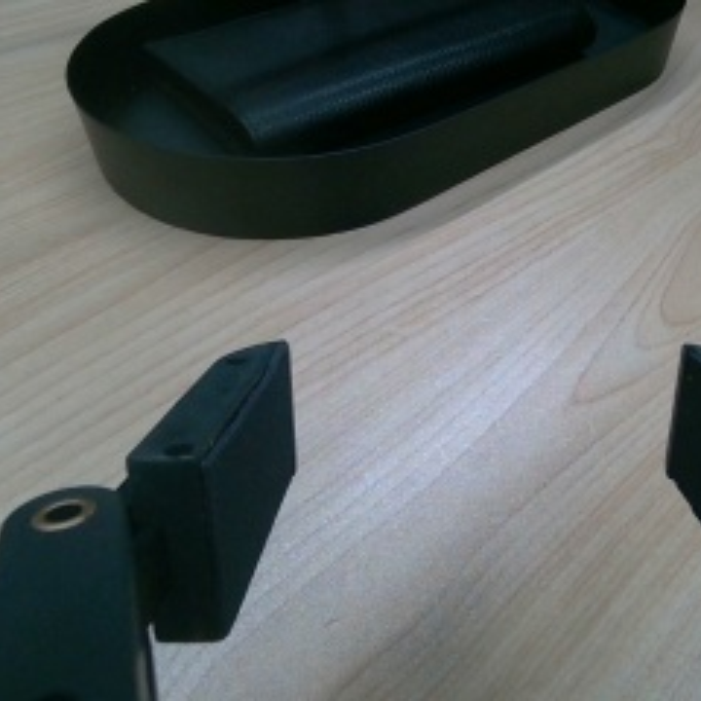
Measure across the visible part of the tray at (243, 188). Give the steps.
Real size: about 19.6 cm
Opposite edges: (83, 119), (585, 119)
Size in the image = 585 - 83 = 502 px
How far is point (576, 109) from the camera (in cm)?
26.8
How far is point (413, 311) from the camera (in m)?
0.196
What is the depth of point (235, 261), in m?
0.208
